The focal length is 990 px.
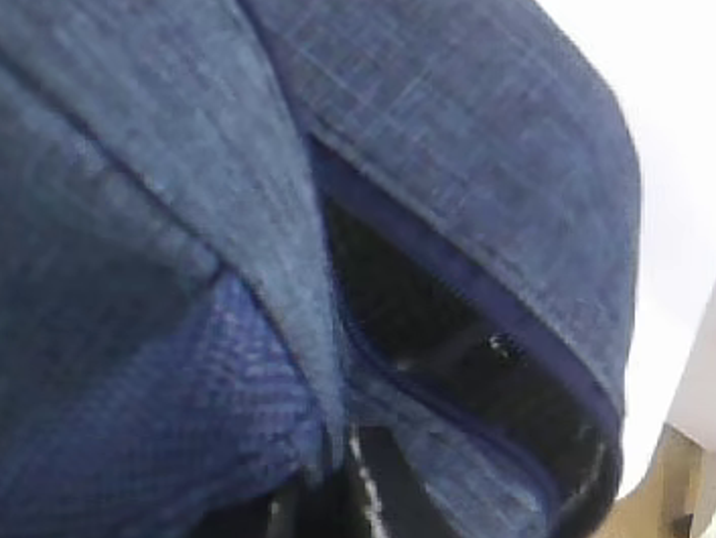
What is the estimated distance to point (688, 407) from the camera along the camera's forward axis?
1323 millimetres

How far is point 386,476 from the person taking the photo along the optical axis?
101mm

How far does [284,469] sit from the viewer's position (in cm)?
9.3

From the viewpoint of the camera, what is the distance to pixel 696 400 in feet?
4.296

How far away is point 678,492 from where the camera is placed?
4.412ft

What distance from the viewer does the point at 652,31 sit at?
0.464 meters
